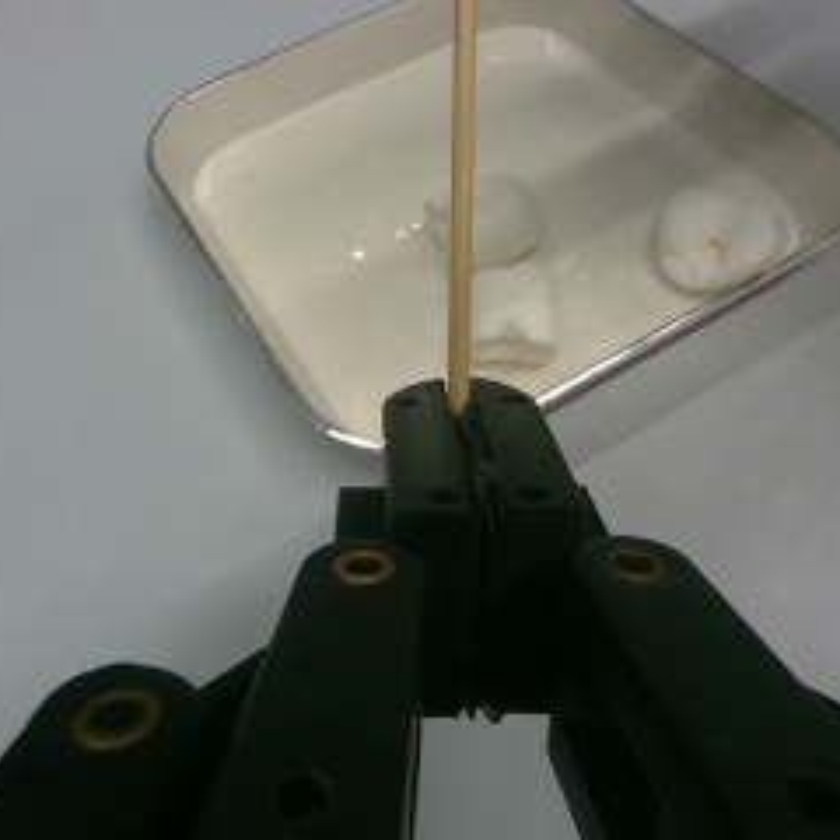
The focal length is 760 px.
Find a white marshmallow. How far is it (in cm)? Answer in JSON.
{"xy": [719, 232], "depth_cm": 18.3}
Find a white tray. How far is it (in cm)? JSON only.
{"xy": [302, 148], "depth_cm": 23.7}
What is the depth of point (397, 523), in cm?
7.7
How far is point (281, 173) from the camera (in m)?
0.232
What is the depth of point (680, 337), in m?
0.180
